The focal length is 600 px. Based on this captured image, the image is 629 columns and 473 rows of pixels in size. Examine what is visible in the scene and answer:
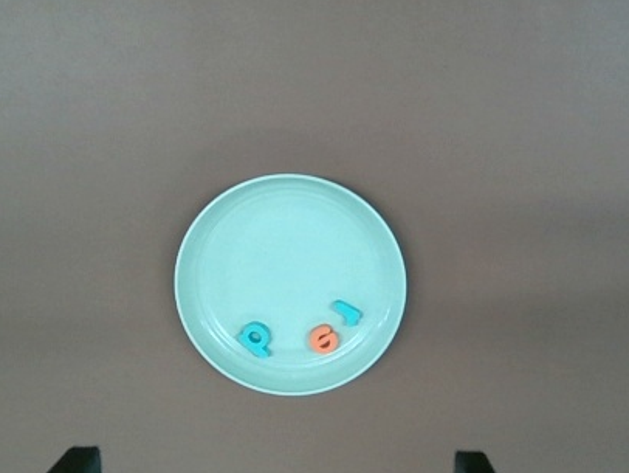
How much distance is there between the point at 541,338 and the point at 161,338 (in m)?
0.346

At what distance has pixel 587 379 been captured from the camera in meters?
0.544

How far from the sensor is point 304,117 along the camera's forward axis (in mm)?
503

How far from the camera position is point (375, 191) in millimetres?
514

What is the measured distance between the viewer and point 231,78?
498mm

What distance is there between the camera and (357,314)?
53.1 cm

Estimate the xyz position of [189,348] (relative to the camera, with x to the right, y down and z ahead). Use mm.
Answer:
(-115, 103, 553)

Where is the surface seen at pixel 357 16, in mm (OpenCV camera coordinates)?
(34, -177, 484)

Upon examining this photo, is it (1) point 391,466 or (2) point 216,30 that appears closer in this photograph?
(2) point 216,30

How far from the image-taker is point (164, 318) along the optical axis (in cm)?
54.8

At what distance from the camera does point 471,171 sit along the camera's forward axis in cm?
50.7

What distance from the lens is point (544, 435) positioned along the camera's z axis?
0.558 metres

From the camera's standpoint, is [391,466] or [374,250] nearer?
[374,250]

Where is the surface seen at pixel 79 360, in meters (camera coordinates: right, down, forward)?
(-0.219, 0.116, 0.560)

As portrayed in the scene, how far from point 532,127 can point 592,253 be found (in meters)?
0.124

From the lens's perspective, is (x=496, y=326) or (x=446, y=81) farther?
(x=496, y=326)

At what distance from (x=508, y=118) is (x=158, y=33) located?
0.973 ft

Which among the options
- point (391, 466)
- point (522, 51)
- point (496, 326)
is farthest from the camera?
point (391, 466)

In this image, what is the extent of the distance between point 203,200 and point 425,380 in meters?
0.259

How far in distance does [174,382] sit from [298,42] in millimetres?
325

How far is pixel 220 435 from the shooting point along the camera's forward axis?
0.572m

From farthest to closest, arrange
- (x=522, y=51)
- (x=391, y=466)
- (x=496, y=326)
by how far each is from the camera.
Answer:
(x=391, y=466), (x=496, y=326), (x=522, y=51)

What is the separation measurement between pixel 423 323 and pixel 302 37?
0.267 metres
